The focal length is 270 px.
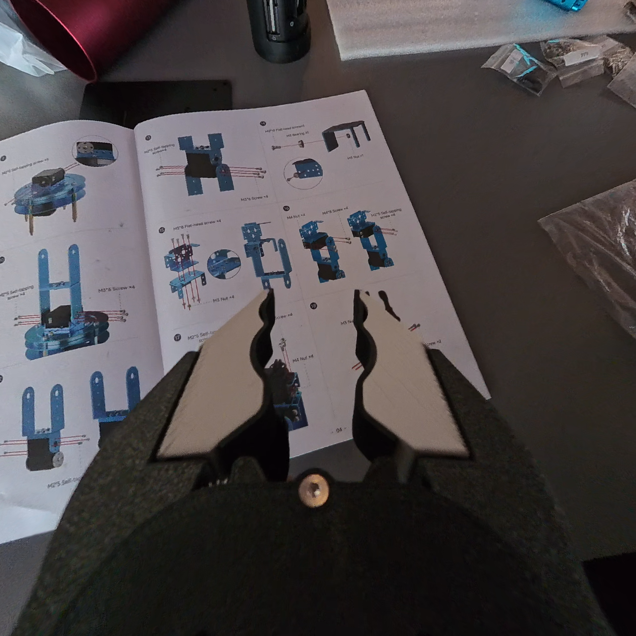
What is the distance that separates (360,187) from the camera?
0.730 ft

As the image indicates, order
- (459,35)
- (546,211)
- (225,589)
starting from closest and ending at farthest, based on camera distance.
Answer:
(225,589), (546,211), (459,35)

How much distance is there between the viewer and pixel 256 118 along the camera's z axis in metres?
0.236

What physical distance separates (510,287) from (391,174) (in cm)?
13.2

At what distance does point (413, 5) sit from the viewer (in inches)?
10.75

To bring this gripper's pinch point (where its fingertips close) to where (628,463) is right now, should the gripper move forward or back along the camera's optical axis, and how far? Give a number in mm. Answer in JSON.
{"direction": "forward", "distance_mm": 21}

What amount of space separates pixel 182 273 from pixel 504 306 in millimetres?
240

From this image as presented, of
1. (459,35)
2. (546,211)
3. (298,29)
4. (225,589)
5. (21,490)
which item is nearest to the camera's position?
(225,589)

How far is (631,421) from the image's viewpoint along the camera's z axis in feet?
0.590

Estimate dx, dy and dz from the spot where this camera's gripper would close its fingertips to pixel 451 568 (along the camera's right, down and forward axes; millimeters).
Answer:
(21, 54, -110)

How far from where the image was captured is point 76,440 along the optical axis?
0.162 metres

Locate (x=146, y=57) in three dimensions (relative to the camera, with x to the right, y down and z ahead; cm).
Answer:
(-16.3, -24.7, 25.4)

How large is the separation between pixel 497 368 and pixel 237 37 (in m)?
0.382

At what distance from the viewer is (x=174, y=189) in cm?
21.1

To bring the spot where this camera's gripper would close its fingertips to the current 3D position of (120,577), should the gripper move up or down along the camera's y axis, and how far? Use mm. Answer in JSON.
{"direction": "down", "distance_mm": 54}

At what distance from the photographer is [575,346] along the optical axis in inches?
7.57

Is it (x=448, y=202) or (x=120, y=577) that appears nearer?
(x=120, y=577)

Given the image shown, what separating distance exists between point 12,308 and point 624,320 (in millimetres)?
435

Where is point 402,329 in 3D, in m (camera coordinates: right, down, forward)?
(0.033, 0.004, 0.103)

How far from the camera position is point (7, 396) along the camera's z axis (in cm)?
16.9

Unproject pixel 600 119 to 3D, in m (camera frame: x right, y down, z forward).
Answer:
(0.260, -0.182, 0.245)

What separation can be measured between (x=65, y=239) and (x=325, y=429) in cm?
22.7

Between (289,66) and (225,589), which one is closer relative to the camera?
(225,589)

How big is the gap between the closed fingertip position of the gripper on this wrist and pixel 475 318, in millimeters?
125

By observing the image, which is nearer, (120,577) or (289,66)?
(120,577)

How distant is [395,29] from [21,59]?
0.333 m

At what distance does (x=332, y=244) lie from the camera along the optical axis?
0.683 feet
